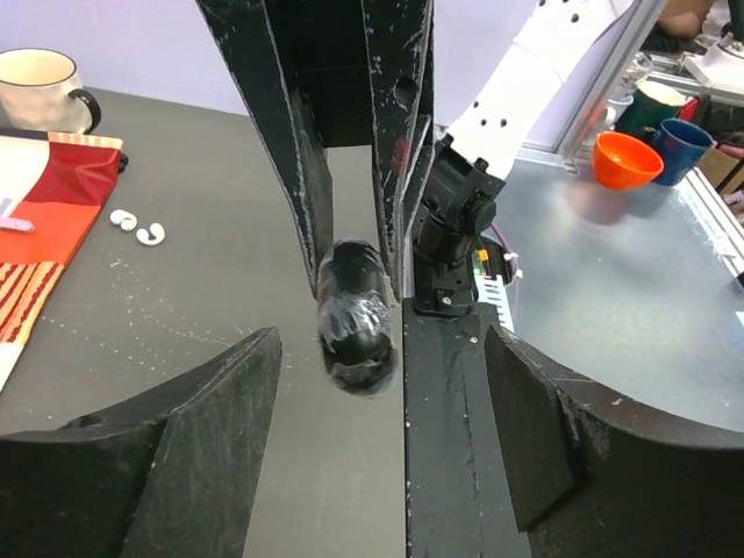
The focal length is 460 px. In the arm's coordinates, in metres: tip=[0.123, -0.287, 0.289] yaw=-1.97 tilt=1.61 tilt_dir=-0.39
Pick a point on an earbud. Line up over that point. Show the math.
Earbud: pixel (151, 237)
Spot straight below the gripper: (380, 338)
Gap right in the image ≈ -0.222 m
Gap up in the image ≈ 0.286 m
Image right, in the arm's axes = (cos(yaw), sin(yaw)) = (cos(-1.97), sin(-1.97)) = (-0.389, -0.921)
Image up, in the arm's axes = (-sin(yaw), cos(yaw)) = (0.921, -0.389)
Move = gap right · image right + gap up · image up = -0.222 · (-0.389, -0.921) + 0.286 · (0.921, -0.389) = (0.350, 0.093) m
Goal = tip + move = (0.123, -0.287) + (0.350, 0.093) = (0.473, -0.194) m
Distance to move = √(0.350² + 0.093²) = 0.362 m
Lined up already (within 0.02 m)? 0.362 ≥ 0.02, so no
